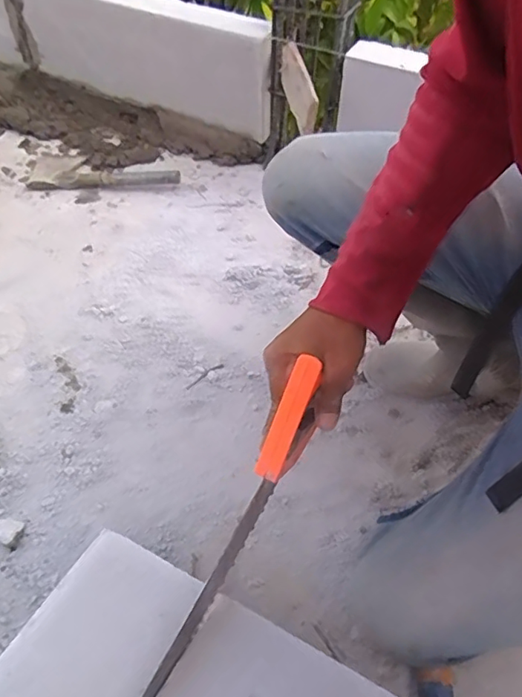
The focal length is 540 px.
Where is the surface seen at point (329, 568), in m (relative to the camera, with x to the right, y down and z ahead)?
(0.087, 0.281, 0.663)

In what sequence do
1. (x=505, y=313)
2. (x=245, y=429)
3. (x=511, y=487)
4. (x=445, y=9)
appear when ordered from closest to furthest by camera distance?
(x=511, y=487)
(x=505, y=313)
(x=245, y=429)
(x=445, y=9)

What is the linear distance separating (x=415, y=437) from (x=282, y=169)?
16.56 inches

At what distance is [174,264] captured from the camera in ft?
3.272

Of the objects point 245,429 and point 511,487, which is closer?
point 511,487

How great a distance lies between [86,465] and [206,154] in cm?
73.0

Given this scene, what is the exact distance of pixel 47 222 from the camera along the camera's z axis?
1.078 m

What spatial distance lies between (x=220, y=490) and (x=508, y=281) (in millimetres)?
444

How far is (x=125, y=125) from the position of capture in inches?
48.72

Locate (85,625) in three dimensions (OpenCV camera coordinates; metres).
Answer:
(-0.170, 0.268, 0.504)

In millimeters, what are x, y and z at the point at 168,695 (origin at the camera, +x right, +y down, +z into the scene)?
(-83, 311, 460)

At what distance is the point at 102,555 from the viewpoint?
546 millimetres

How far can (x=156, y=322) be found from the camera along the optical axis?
2.992ft

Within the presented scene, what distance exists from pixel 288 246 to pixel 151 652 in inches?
28.38

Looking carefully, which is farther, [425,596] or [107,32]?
[107,32]

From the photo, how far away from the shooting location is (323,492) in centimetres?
73.6

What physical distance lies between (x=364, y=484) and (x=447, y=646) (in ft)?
0.859

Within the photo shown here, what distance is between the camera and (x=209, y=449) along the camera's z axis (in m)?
0.772

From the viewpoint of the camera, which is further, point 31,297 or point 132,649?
point 31,297

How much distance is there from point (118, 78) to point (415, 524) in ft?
3.616

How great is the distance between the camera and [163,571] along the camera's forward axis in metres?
0.538

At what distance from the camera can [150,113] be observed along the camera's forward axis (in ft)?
3.977

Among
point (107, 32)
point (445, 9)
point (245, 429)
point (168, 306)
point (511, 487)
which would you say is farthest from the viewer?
point (445, 9)
